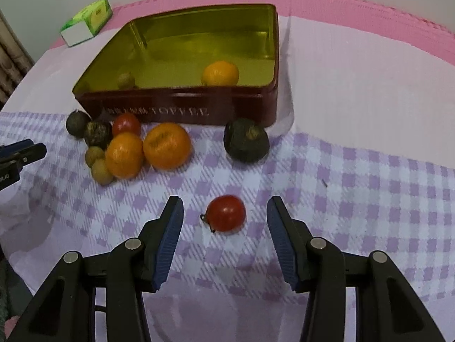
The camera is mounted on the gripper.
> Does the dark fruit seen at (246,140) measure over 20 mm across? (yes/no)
Yes.
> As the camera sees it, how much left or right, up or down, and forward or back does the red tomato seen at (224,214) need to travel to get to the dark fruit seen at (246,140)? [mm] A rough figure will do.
17 mm to the right, then 51 mm up, then 27 mm forward.
